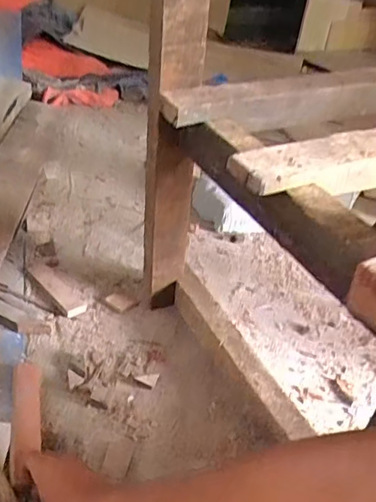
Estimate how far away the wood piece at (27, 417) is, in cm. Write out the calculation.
Endpoints: (28, 362), (23, 486)
Physical size: about 16.4 cm
Apparent size = sqrt((28 - 23)^2 + (486 - 362)^2) = 124 px
Focal length: about 510 px
Depth = focal length * physical size / apparent size = 510 * 16.4 / 124 = 67.5 cm
